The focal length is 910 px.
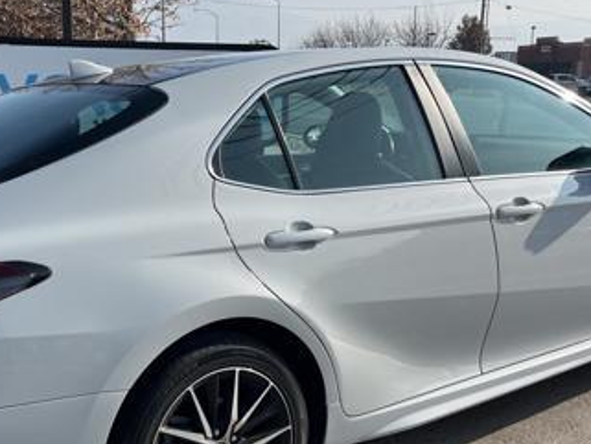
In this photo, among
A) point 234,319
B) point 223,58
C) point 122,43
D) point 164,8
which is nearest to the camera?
point 234,319

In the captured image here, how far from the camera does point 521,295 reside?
3.70 metres

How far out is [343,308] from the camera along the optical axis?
3106 millimetres

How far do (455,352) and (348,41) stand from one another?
64510 millimetres

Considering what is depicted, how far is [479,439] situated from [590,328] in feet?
2.32

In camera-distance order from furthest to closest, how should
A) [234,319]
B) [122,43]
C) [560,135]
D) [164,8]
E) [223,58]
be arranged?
[164,8], [122,43], [560,135], [223,58], [234,319]

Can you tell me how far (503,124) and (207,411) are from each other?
1909 mm

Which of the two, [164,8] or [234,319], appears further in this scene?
[164,8]

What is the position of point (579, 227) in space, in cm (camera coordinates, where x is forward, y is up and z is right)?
(394, -3, 120)

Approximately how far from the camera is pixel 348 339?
10.3ft

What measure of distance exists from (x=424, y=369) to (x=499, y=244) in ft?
1.94

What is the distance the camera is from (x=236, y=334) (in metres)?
2.88

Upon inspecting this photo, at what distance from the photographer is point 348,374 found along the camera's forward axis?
124 inches

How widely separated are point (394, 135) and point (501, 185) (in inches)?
20.1

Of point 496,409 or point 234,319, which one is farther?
point 496,409

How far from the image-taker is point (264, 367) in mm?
2916

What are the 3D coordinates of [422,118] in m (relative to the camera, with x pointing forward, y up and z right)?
(3.62, 0.40, 0.49)

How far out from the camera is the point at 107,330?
8.29ft

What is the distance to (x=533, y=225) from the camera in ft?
12.3

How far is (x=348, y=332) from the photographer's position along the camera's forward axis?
3136 millimetres

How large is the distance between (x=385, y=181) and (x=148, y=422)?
1.30 meters

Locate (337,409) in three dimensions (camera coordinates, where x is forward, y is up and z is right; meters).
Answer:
(3.14, -0.65, 0.15)

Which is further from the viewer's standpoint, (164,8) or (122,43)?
(164,8)
